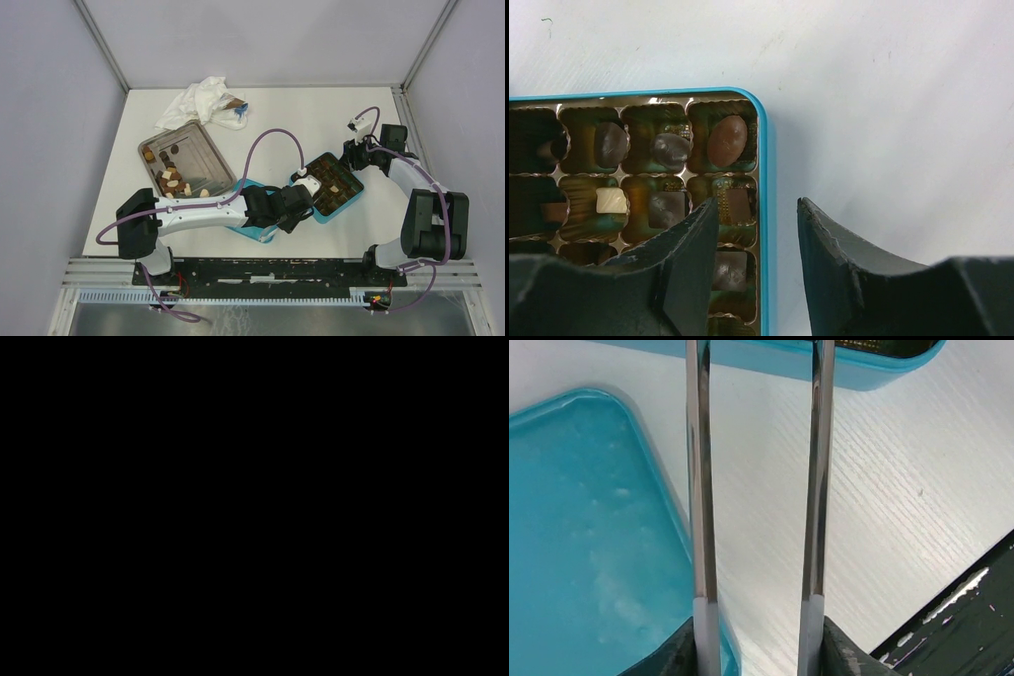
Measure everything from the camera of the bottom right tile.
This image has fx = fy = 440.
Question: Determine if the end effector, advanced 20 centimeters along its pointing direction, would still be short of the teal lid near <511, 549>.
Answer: no

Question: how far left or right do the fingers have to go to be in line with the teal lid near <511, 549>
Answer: 13.5 centimeters left, more or less.

